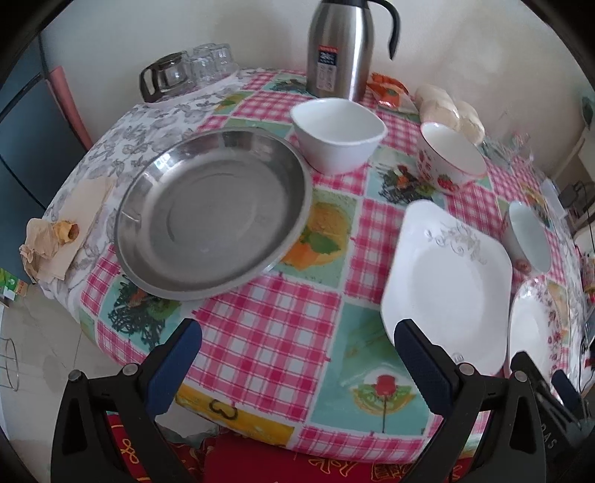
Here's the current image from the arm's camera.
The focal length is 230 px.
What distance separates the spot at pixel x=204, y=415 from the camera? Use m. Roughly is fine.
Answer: 0.16m.
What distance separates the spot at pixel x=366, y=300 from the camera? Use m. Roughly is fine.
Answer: 0.21m.
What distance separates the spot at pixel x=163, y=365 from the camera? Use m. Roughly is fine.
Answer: 0.07m.
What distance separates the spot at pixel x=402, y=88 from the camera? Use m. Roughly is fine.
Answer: 0.37m.
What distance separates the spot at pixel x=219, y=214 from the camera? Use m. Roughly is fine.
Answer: 0.25m.
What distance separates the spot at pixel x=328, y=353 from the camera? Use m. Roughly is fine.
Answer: 0.18m.
